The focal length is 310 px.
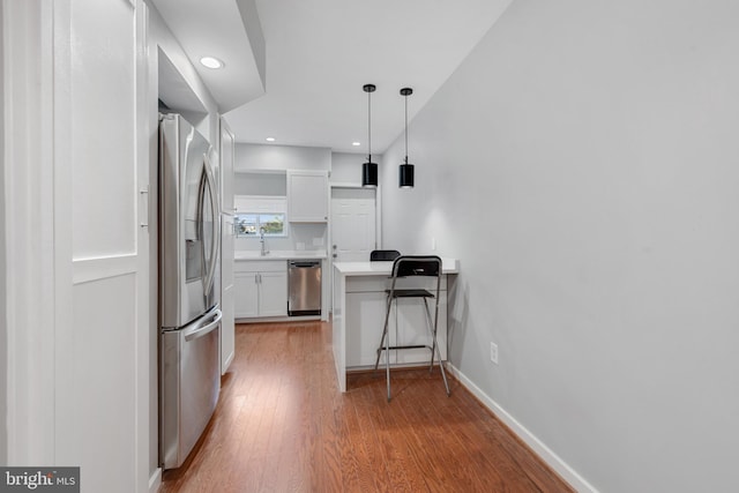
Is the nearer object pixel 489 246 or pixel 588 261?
pixel 588 261

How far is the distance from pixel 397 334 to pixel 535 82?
206 centimetres

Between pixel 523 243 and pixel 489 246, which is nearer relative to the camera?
pixel 523 243

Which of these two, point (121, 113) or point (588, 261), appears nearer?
point (121, 113)

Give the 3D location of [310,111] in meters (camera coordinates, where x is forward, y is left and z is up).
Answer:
(3.54, 0.67, 1.53)

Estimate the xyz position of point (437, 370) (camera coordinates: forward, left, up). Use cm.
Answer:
(281, -61, -111)

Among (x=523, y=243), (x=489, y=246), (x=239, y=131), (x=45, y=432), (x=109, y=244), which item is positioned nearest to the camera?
(x=45, y=432)

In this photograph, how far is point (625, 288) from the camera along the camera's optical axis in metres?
1.24

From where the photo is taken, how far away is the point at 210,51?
74.2 inches

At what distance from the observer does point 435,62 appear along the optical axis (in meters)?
2.57

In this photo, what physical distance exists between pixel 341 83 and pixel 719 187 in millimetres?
2741

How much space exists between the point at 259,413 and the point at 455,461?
128 centimetres

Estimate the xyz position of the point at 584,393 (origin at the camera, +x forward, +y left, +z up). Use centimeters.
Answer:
(142, -98, -66)

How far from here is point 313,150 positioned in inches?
192

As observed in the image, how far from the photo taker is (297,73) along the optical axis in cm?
276

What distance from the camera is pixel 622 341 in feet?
4.09

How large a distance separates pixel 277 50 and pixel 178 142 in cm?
139

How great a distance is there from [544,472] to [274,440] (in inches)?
56.9

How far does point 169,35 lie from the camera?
165 centimetres

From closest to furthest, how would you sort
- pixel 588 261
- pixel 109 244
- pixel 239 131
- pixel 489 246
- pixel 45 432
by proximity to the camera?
pixel 45 432 < pixel 109 244 < pixel 588 261 < pixel 489 246 < pixel 239 131

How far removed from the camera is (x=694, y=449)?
1.02 metres

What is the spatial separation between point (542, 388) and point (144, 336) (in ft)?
6.28

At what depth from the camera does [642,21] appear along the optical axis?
1.16 metres
